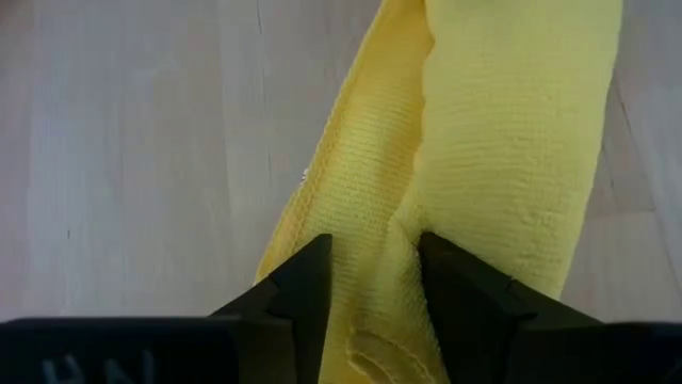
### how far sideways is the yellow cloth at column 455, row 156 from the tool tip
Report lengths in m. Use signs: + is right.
0.020

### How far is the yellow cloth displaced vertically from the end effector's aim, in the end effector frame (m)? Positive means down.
-0.033

